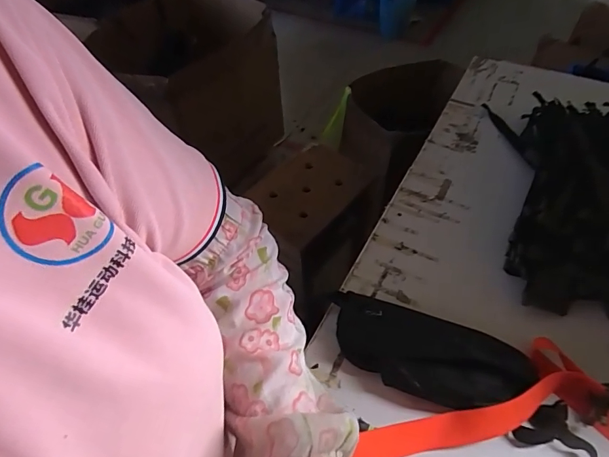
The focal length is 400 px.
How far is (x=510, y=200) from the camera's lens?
783 mm

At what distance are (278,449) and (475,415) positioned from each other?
377mm

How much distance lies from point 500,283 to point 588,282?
5.00 inches

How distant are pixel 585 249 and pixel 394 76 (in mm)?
1205

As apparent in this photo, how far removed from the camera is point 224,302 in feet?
1.016

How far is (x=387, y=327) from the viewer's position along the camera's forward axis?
558 mm

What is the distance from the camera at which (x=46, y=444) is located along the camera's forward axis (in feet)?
0.570

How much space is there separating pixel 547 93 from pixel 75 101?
1.067 metres

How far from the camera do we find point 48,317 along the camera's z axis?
17.6cm

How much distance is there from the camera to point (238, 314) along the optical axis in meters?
0.306

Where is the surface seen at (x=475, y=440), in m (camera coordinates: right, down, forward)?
(0.217, 0.268, 0.524)

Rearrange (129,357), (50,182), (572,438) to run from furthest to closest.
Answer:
1. (572,438)
2. (129,357)
3. (50,182)

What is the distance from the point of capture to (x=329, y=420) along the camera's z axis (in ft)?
0.867

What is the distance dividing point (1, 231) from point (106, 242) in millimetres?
40

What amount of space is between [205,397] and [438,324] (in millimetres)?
420

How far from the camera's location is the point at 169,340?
0.220 metres

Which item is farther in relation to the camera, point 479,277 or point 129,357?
point 479,277

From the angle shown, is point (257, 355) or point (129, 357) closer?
point (129, 357)

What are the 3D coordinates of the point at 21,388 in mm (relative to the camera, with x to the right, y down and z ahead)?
(-114, 65, 165)

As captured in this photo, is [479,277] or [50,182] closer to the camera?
[50,182]

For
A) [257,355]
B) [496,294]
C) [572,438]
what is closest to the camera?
[257,355]

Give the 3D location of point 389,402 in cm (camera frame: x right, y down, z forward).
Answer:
(12.0, 24.5, 57.9)

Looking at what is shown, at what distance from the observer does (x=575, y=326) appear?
2.072ft
